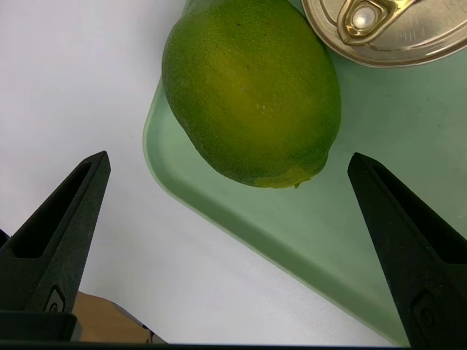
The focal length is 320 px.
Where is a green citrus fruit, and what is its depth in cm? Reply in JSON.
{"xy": [251, 92], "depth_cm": 10.1}
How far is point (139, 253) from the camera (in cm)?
24.5
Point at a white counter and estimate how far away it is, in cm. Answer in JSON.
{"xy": [8, 82], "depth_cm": 24.6}
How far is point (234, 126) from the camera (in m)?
0.10
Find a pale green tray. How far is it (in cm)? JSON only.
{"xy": [334, 236], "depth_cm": 17.2}
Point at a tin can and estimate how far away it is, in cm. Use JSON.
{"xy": [402, 28], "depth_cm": 10.3}
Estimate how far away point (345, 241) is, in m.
0.17
